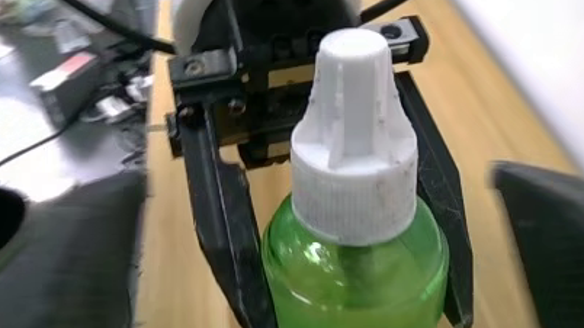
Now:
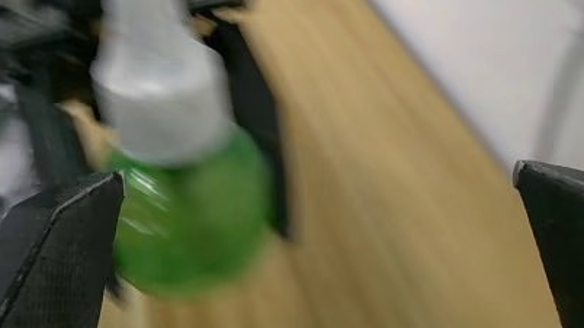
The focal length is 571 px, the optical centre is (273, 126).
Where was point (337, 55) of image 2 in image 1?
[458, 112]
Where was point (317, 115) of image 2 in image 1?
hidden
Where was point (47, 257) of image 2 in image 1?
on the gripper
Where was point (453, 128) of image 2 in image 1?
out of view
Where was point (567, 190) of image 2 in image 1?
on the gripper
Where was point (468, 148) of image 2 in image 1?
out of view
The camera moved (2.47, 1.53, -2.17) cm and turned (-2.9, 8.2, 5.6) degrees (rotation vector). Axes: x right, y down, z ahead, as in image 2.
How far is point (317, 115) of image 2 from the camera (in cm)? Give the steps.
Same point in image 1: hidden, so can't triangulate
Estimated depth ≈ 44.6 cm
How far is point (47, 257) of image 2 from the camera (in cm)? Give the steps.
Same point in image 1: it moves with the camera, so can't triangulate
Estimated depth ≈ 7.1 cm
